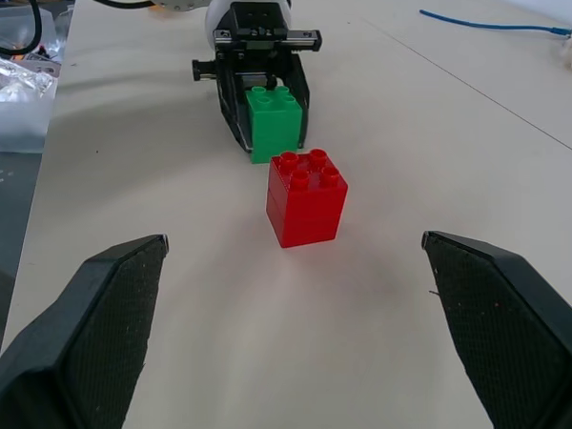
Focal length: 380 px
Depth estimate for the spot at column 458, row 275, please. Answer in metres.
about 0.087 m
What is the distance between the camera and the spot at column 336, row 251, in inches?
about 8.0 in
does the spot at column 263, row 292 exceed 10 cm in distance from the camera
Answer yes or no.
yes
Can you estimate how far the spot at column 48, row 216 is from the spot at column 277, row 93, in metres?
about 0.157 m
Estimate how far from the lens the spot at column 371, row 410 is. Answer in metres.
about 0.138 m
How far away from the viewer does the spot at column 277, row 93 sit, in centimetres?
about 25.1 cm
